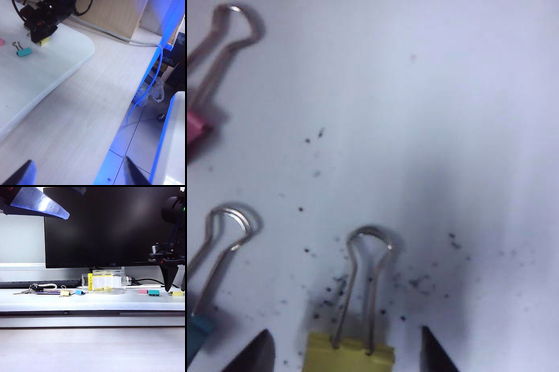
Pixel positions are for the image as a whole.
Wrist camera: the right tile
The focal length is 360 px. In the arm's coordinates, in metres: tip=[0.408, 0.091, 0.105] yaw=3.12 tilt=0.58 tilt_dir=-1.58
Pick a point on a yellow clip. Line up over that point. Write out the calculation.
Yellow clip: pixel (349, 356)
Where the gripper would land: (356, 312)
Gap right in the image: about -0.001 m
Gap up in the image: about -0.010 m
Image right, in the arm's axes = (cos(yaw), sin(yaw)) = (cos(3.12), sin(3.12)) = (-1.000, 0.022)
Image up, in the arm's axes = (-sin(yaw), cos(yaw)) = (-0.022, -1.000)
Move = gap right * image right + gap up * image up = -0.001 * (-1.000, 0.022) + (-0.010) * (-0.022, -1.000) = (0.001, 0.010) m
Goal = tip + move = (0.408, 0.091) + (0.001, 0.010) = (0.409, 0.101) m
Distance to move = sqrt(0.001^2 + 0.010^2) = 0.010 m
Lined up to begin with (within 0.02 m)? 0.010 < 0.02, so yes
